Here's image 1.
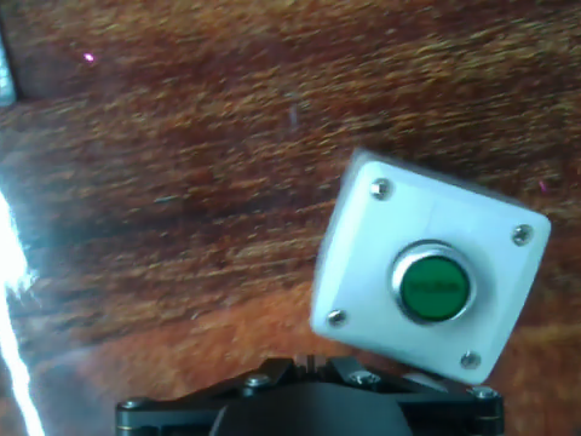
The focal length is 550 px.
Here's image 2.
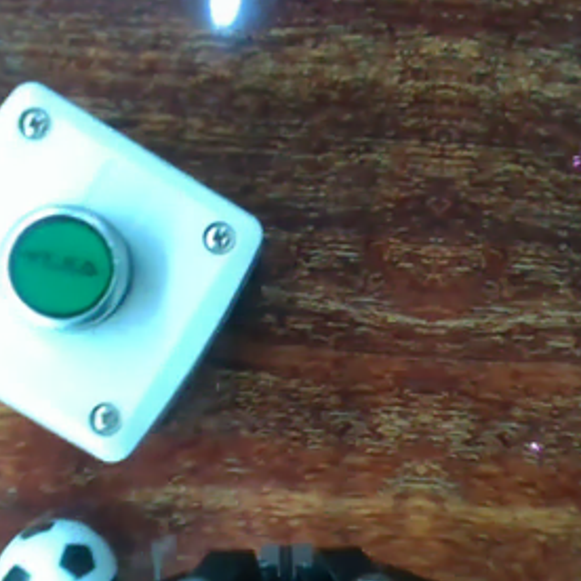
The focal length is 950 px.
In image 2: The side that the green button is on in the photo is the left.
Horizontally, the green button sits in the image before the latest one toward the right.
